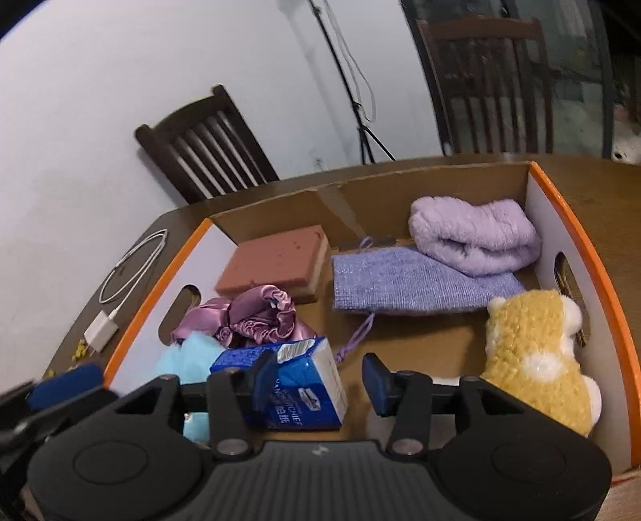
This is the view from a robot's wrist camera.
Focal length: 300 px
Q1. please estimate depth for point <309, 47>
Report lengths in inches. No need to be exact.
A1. It's roughly 48 inches from the lens.

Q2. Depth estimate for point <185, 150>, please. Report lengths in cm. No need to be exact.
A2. Roughly 68 centimeters from the viewpoint.

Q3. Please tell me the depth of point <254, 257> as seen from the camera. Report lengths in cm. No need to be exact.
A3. Somewhere near 29 centimeters.

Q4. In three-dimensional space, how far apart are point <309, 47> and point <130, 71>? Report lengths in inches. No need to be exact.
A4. It's about 44 inches.

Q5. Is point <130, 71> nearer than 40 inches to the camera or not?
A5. yep

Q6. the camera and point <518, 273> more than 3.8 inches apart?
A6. yep

